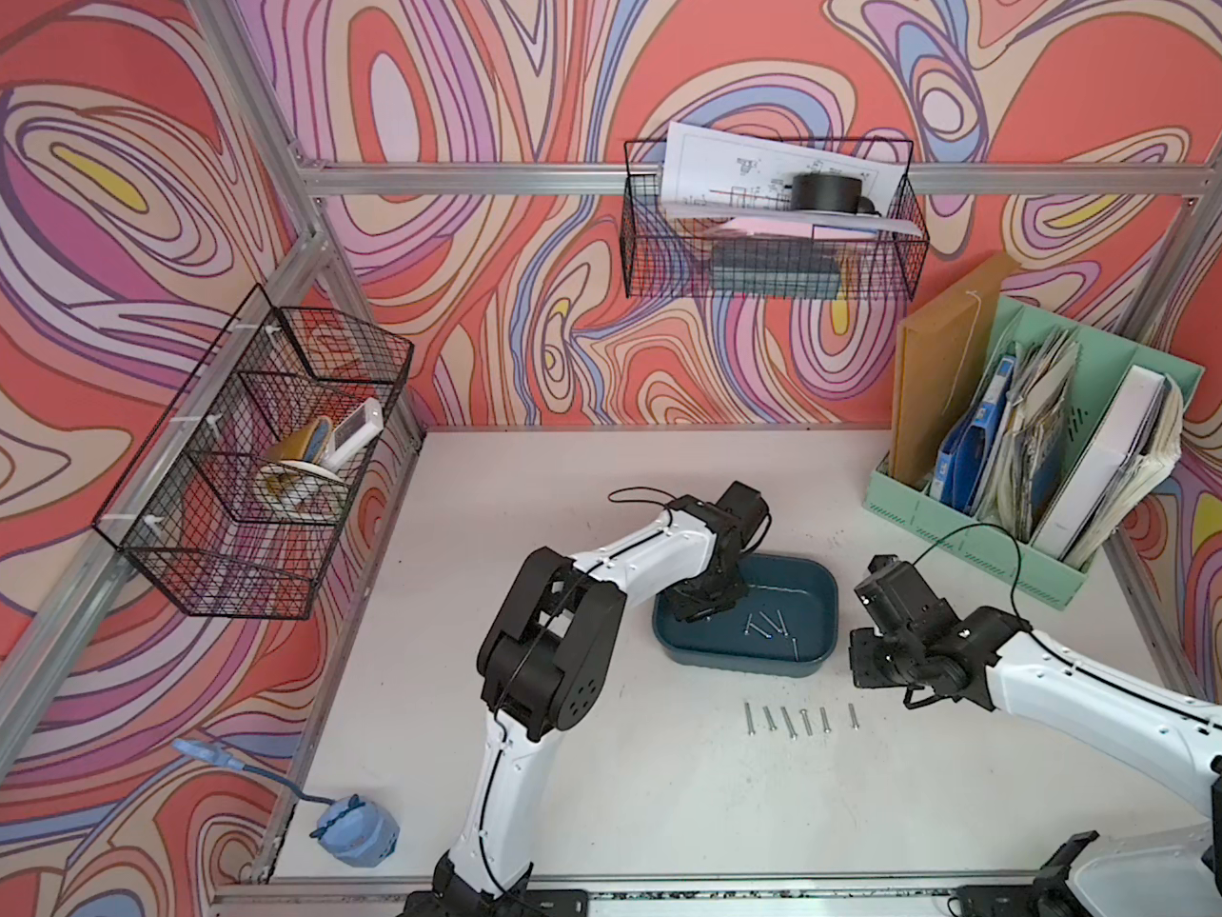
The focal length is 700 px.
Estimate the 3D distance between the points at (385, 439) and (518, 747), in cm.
79.3
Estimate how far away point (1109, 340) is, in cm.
98.3
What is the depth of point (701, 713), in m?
0.919
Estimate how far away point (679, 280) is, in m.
1.046
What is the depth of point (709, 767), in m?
0.869
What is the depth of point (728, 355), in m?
1.162
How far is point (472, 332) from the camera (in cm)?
111.4
